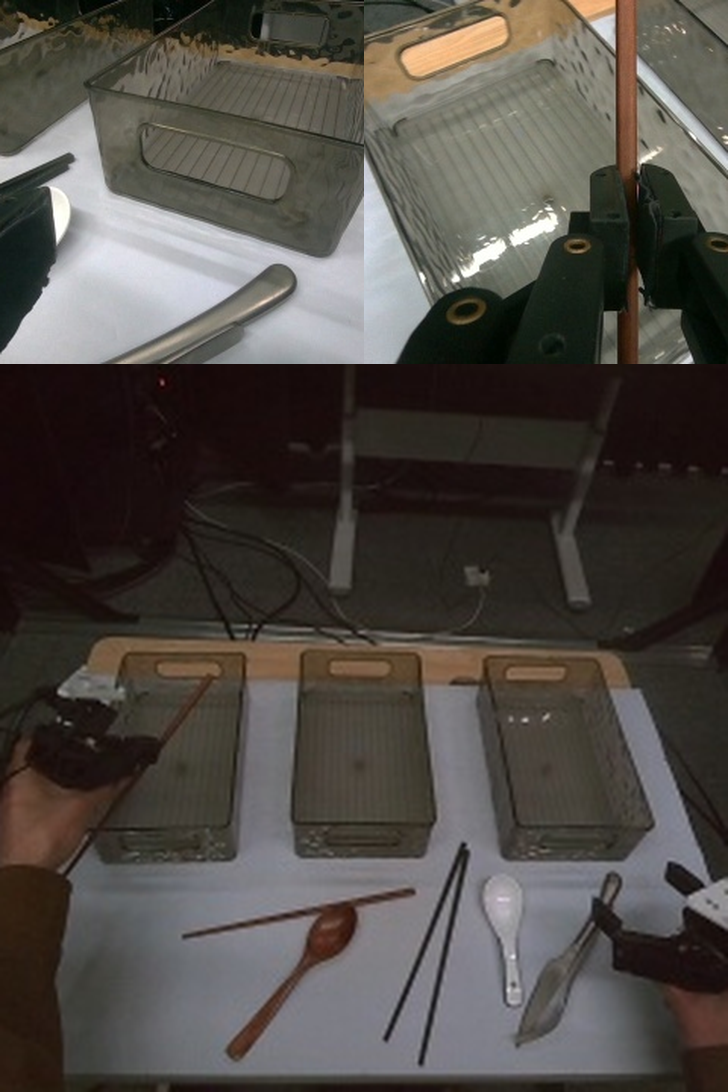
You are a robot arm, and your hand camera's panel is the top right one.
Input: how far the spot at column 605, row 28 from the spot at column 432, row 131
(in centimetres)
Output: Around 19.4 cm
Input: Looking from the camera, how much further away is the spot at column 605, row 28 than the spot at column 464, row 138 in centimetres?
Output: Around 4.8 cm
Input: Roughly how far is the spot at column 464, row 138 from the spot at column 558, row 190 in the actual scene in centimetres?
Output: Around 9.0 cm
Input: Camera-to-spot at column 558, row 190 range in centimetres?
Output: Around 24.9 cm
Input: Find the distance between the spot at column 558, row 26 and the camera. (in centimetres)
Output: Around 26.1 cm
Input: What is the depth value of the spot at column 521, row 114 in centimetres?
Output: Around 28.4 cm
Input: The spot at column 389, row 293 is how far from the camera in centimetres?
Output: Around 23.2 cm
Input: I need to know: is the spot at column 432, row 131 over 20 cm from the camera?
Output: Yep
